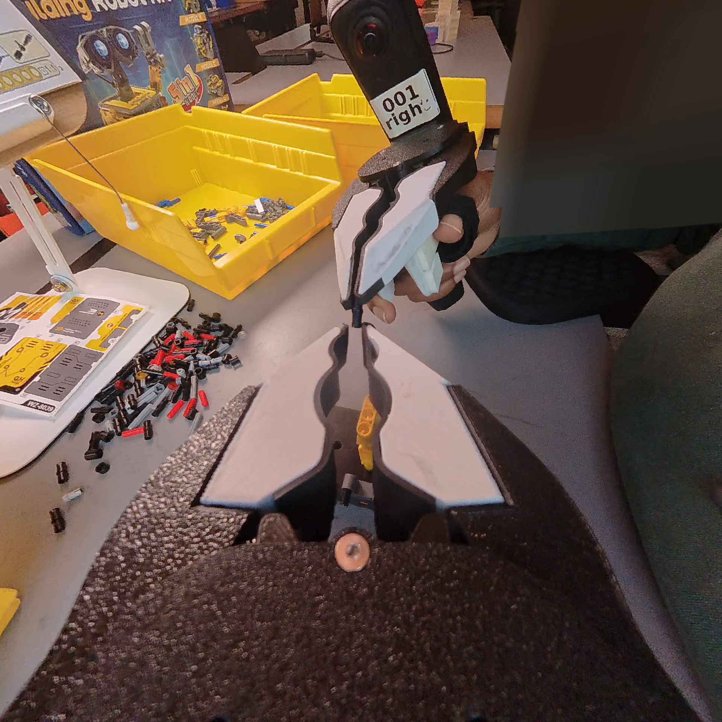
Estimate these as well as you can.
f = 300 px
How far does the small black pin at [357, 317] lie from the point of view of this shot in meters? Roughly is fine. 0.14
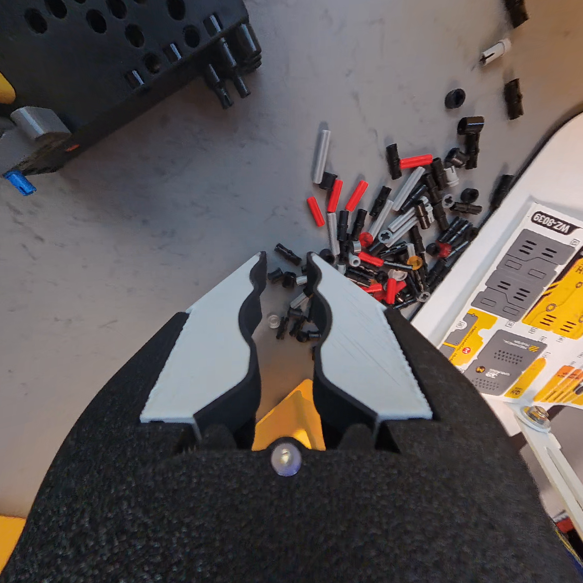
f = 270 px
How far does pixel [259, 72] lie from the point of view of this shot in meters? Roughly is fine. 0.11
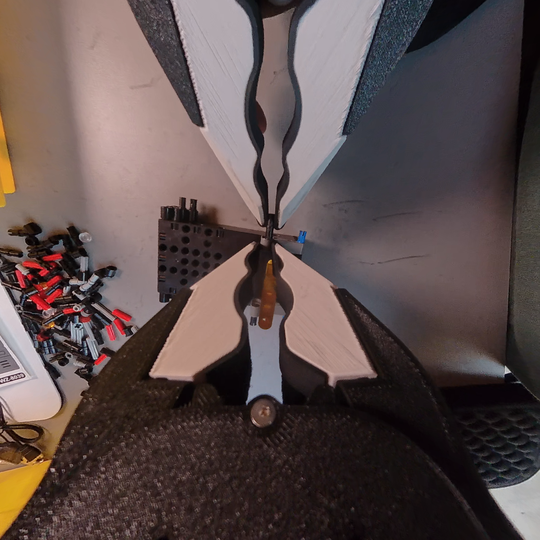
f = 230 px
How far does the smooth grey bench at [409, 233] lie from the point of view of this shot in meters? Roughly is fine. 0.18
